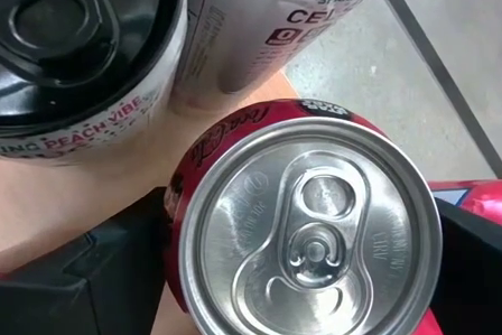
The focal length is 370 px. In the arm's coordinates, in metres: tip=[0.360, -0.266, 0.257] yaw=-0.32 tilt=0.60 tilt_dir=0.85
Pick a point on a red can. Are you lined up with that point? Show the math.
Red can: pixel (310, 239)
Spot straight below the gripper: (296, 207)
Gap right in the image ~ -0.010 m, ignoring height (the point only appears right of the landing spot because of the viewpoint)
Gap up in the image ~ -0.007 m
Image right, in the arm's axes = (cos(yaw), sin(yaw)) = (cos(-0.32), sin(-0.32)) = (0.949, -0.315)
Image up, in the arm's axes = (-sin(yaw), cos(yaw)) = (0.315, 0.949)
Move = gap right * image right + gap up * image up = -0.010 * (0.949, -0.315) + (-0.007) * (0.315, 0.949) = (-0.012, -0.003) m
Target = tip + move = (0.360, -0.266) + (-0.012, -0.003) = (0.348, -0.269) m
Distance to move = sqrt((-0.012)**2 + (-0.003)**2) = 0.012 m
Lined up (within 0.02 m)? 0.012 < 0.02, so yes
